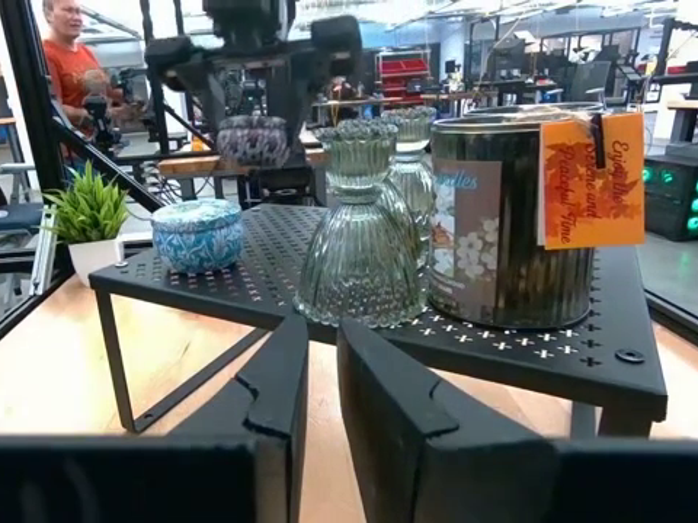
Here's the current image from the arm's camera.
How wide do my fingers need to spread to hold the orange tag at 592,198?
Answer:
about 0.038 m
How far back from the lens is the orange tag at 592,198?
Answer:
about 0.182 m
